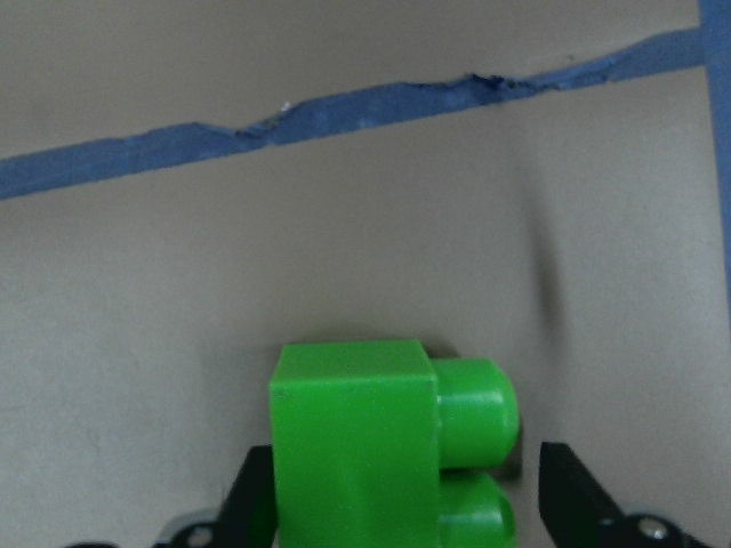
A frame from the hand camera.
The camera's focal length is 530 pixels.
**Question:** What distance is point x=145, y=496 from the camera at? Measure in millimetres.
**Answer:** Around 153 mm.

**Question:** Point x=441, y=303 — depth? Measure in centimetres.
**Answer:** Around 14.8 cm.

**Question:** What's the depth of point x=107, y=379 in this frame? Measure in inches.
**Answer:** Around 5.8 in.

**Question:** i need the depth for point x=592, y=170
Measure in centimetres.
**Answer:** Around 14.5 cm.

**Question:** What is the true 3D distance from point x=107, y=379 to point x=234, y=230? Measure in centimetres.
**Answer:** Around 5.5 cm.

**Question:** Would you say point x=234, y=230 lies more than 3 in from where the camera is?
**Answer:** Yes.

